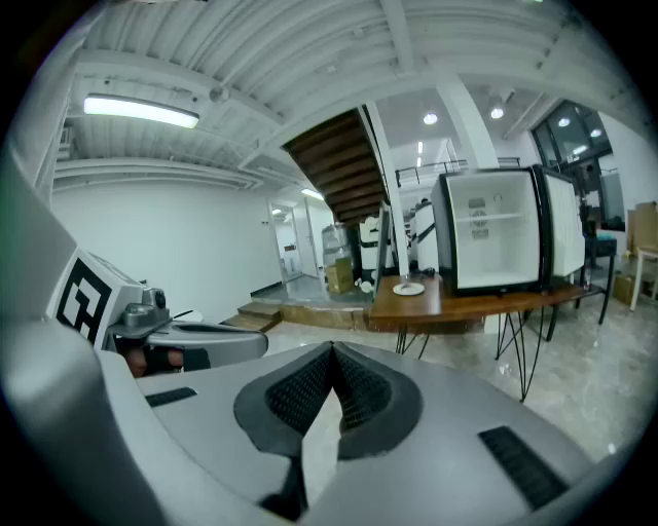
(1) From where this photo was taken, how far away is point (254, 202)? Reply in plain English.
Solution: Measured from the camera, point (254, 202) is 156.8 in away.
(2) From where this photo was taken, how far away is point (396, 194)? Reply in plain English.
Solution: Measured from the camera, point (396, 194) is 68.4 in away.
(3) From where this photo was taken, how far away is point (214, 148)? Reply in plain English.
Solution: Measured from the camera, point (214, 148) is 88.7 in away.
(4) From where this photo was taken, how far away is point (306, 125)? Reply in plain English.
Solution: Measured from the camera, point (306, 125) is 82.4 in away.
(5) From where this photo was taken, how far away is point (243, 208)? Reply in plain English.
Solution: Measured from the camera, point (243, 208) is 144.5 in away.
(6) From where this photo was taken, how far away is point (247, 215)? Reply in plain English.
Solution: Measured from the camera, point (247, 215) is 148.9 in away.
